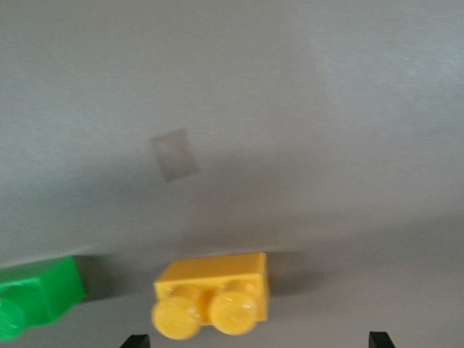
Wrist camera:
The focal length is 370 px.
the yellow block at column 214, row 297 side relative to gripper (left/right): left
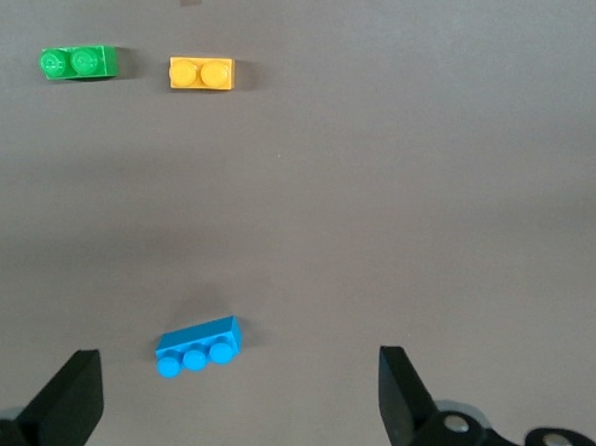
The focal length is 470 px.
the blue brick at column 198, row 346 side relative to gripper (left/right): left
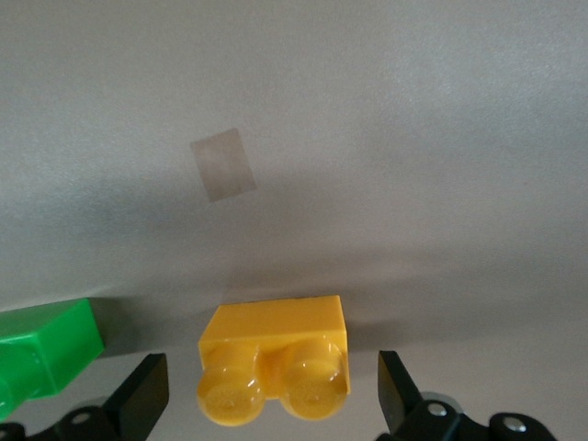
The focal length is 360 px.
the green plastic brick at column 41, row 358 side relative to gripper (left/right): left
